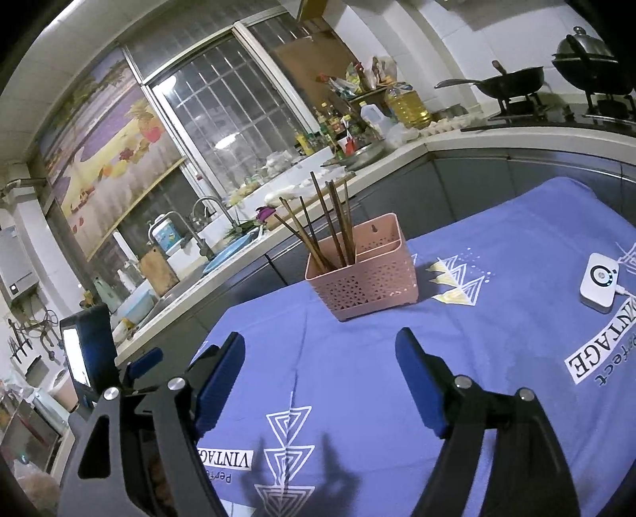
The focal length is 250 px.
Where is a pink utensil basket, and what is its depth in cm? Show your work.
Position in the image: (381, 280)
Opposite edges: (314, 290), (410, 254)
Apparent size = √((410 − 314)² + (290 − 254)²) = 103 px
Physical size ≈ 15.9 cm
Depth = focal length × physical size ÷ apparent size = 250 × 15.9 ÷ 103 = 38.6 cm
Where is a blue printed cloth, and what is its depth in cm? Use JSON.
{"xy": [318, 431], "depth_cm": 27.0}
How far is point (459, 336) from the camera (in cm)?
27.1
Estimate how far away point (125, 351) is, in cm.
83.2
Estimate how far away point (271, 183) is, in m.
1.220
